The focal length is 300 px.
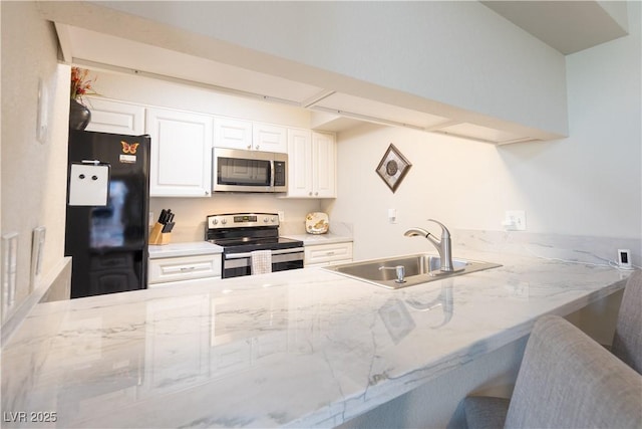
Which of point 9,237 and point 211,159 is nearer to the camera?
point 9,237

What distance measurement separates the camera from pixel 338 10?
942mm

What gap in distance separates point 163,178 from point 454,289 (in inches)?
93.2

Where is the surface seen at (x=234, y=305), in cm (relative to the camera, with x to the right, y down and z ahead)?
(-27, 28, 91)

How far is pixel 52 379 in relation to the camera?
50 cm

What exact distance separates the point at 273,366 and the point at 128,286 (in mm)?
1780

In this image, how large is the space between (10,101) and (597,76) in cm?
244

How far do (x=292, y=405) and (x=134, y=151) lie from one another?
2037mm

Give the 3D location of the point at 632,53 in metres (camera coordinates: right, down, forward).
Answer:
(1.59, -0.82, 1.52)

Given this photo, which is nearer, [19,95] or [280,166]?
[19,95]

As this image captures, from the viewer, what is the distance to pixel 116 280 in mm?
1855

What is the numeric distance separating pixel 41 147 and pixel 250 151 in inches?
84.3

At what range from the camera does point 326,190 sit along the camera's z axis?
3398mm

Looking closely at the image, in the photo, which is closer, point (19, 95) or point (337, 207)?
point (19, 95)

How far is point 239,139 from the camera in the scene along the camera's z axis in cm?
288

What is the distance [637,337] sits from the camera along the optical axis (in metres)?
0.95

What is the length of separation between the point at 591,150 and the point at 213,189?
2.73 m

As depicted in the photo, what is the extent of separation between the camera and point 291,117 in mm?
3293

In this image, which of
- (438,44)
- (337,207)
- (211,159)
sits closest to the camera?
(438,44)

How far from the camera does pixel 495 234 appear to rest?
2029mm

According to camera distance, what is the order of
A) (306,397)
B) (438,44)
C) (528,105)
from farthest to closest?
(528,105)
(438,44)
(306,397)

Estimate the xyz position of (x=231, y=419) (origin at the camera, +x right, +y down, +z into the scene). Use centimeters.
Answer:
(-12, 28, 41)

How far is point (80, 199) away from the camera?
4.87ft
